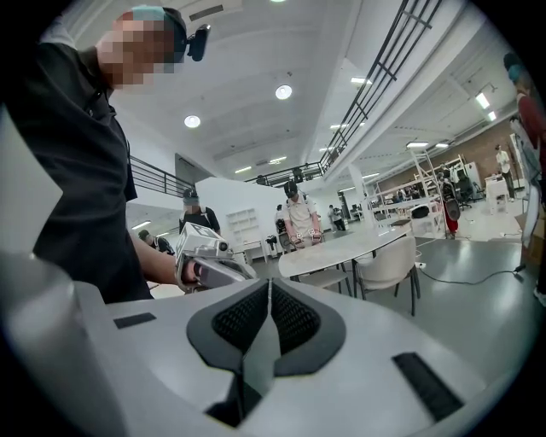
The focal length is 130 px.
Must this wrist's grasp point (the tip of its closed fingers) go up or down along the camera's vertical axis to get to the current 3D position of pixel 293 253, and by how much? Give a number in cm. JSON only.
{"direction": "down", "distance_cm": 33.9}

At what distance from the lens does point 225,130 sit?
4998mm

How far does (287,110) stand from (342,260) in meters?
6.271

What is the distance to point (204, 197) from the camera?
4655 mm

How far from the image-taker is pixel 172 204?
11.311 ft

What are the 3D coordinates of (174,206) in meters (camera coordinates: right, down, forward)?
(-3.127, -0.340, 3.495)

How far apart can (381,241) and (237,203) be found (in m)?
4.350

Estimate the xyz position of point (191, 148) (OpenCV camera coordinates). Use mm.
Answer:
(-3788, -3232, 4967)

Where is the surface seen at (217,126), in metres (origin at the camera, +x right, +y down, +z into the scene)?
(-2.424, -3.934, 4.637)

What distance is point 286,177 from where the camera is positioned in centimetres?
648.2

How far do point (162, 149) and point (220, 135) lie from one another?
2718 mm

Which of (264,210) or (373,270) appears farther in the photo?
(264,210)

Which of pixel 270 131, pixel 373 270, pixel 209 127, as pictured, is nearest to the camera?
pixel 373 270

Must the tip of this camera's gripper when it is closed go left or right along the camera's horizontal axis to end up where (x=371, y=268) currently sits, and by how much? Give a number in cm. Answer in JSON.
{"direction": "right", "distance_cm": 65.5}

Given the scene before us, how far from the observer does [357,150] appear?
299.9 centimetres

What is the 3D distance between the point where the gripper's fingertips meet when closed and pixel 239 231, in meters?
4.582

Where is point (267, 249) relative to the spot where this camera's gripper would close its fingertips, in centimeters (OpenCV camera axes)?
(-18.9, 103.0, 417.7)

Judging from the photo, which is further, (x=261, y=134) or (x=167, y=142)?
(x=261, y=134)

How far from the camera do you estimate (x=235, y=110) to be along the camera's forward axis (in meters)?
4.141

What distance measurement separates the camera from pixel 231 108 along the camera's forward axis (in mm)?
4009

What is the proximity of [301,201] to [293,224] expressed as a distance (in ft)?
1.282

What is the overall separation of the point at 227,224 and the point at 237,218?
0.437 m

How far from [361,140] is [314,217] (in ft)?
8.960

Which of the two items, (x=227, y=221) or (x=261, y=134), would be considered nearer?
(x=227, y=221)

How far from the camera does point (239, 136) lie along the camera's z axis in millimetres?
5626

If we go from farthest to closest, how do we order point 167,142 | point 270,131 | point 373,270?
1. point 270,131
2. point 167,142
3. point 373,270

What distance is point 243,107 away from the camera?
4.120 metres
